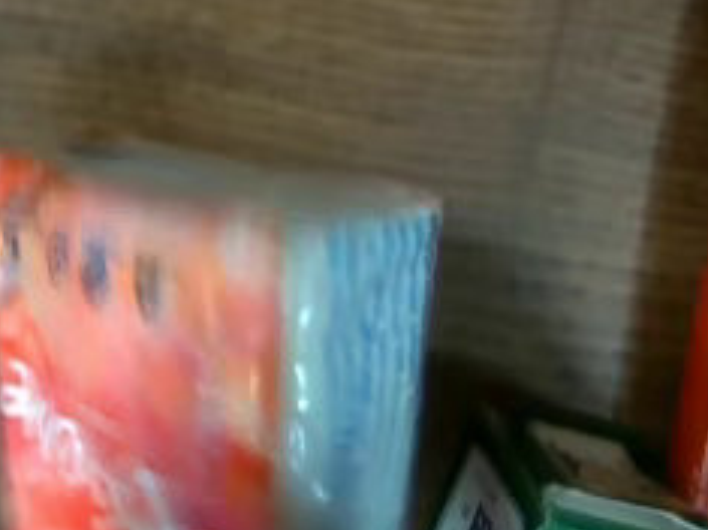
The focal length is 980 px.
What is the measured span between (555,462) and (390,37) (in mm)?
60

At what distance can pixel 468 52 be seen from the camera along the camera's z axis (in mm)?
133

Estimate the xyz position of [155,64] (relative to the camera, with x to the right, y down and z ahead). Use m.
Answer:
(-0.026, -0.026, 0.126)

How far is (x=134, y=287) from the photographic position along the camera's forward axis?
8.7cm

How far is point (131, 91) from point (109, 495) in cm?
5.7

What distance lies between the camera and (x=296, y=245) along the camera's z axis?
0.086m

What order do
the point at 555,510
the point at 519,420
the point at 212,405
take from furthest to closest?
the point at 519,420 > the point at 555,510 > the point at 212,405

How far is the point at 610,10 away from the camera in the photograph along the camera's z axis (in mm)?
135

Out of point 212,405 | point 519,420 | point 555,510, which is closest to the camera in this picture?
point 212,405

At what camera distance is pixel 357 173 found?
0.135 metres

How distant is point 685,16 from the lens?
5.41 inches

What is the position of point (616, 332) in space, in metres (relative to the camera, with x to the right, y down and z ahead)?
(0.038, 0.010, 0.150)

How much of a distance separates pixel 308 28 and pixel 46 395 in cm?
6.1

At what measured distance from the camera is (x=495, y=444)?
0.138 metres

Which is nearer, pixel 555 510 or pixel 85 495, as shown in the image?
pixel 85 495

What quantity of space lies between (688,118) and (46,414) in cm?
9.6

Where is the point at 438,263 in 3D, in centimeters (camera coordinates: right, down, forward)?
(1.1, 0.0, 14.2)

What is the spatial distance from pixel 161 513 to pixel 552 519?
5.2 cm

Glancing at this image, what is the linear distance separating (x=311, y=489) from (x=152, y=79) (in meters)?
0.062

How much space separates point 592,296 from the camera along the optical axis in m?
0.148

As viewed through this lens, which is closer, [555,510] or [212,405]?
[212,405]

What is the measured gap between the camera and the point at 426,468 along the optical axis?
0.494 feet
